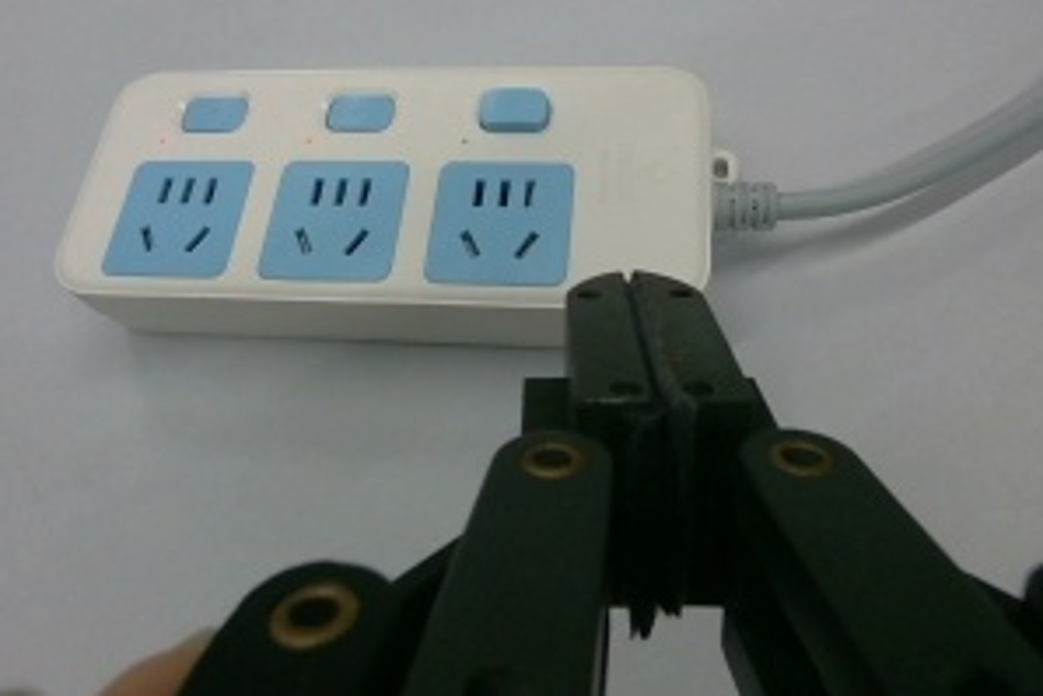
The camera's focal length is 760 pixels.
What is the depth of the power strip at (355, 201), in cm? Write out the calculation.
Real span ≈ 16.5 cm
Endpoints: (80, 194), (710, 211)
Apparent span = √((710 - 80)² + (211 - 194)²) = 630 px
Depth = focal length · real span / apparent span = 760 · 16.5 / 630 = 19.9 cm
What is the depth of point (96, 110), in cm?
25.2
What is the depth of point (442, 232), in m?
0.185
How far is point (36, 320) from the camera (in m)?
0.220
